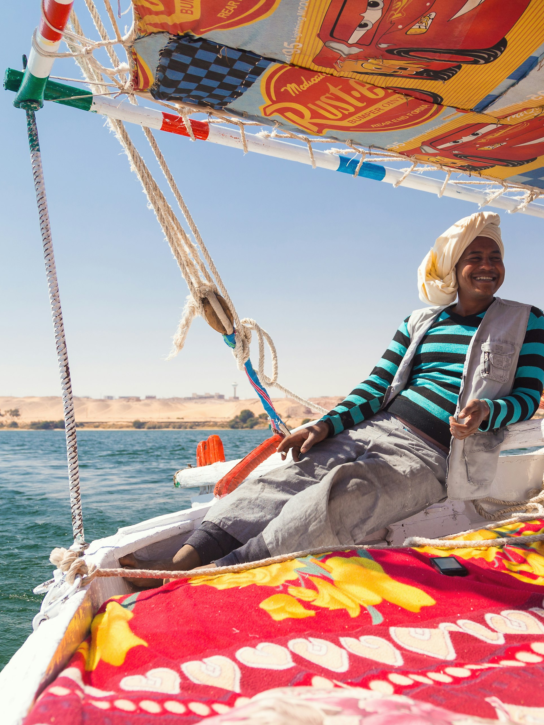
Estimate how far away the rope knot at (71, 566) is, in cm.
123.3
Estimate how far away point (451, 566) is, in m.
1.33
